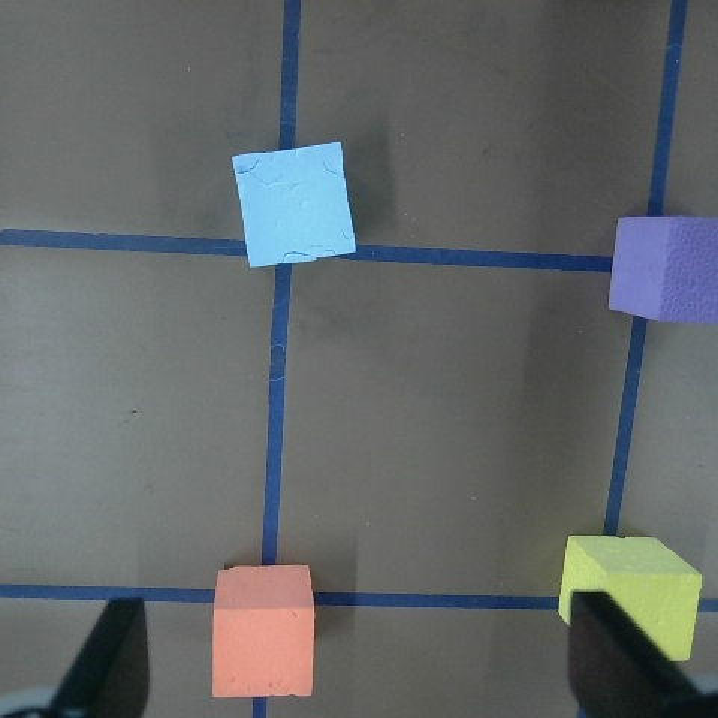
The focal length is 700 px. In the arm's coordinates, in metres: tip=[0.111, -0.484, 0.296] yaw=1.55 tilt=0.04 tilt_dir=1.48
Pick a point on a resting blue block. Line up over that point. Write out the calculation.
Resting blue block: at (293, 201)
Going straight down, the gripper lands at: (301, 396)
Offset right in the picture ≈ -0.004 m
Offset up in the picture ≈ 0.118 m
Picture right, in the arm's axes = (cos(yaw), sin(yaw)) = (cos(1.55), sin(1.55)) = (0.021, 1.000)
Picture up, in the arm's axes = (-sin(yaw), cos(yaw)) = (-1.000, 0.021)
Move = offset right × picture right + offset up × picture up = -0.004 × (0.021, 1.000) + 0.118 × (-1.000, 0.021) = (-0.118, -0.002) m
New position = tip + move = (0.111, -0.484) + (-0.118, -0.002) = (-0.007, -0.486) m
Length of the move = √((-0.118)² + (-0.002)²) = 0.118 m
Lined up before moving (within 0.02 m)? 0.118 ≥ 0.02, so no
